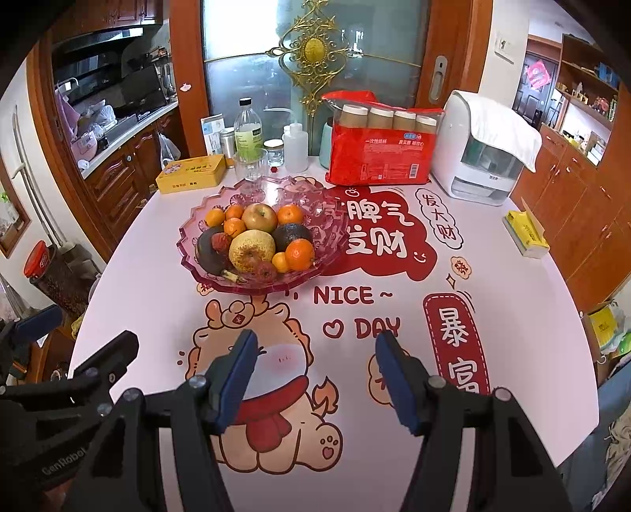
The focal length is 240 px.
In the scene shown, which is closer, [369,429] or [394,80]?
[369,429]

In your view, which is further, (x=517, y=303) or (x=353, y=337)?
(x=517, y=303)

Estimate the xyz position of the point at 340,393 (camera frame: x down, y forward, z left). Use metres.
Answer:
(0.157, 0.279, -0.030)

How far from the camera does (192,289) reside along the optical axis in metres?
0.365

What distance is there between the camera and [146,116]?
120.3cm

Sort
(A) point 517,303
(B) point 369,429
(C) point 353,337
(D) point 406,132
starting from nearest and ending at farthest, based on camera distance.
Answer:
(B) point 369,429, (C) point 353,337, (A) point 517,303, (D) point 406,132

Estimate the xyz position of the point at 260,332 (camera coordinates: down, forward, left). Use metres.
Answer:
(0.087, 0.327, 0.078)

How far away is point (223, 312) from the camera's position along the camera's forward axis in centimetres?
34.4

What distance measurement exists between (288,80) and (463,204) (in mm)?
596

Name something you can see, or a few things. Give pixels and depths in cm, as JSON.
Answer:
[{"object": "cartoon tablecloth", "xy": [166, 299], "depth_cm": 34.9}]

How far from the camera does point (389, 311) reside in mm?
357

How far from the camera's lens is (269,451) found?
0.748 feet

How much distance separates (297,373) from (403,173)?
523 millimetres

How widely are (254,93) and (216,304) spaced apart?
0.584 metres

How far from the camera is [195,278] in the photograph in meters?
0.294

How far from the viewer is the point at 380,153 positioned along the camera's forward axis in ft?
1.623

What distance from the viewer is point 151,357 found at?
285 mm

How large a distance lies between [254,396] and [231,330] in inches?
4.06
